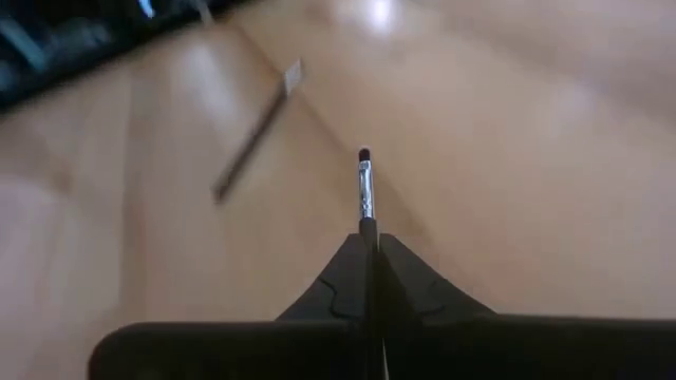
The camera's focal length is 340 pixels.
| closer: the spot at x=554, y=211 or the spot at x=661, y=55 | spot at x=554, y=211 |
| farther-by the spot at x=116, y=52 vs the spot at x=235, y=303 (centimeters) | 30.3 |
| further back: the spot at x=581, y=88 or the spot at x=620, y=137 | spot at x=581, y=88 |
| camera-to-spot at x=531, y=23 distance (centimeters) | 21.7 |
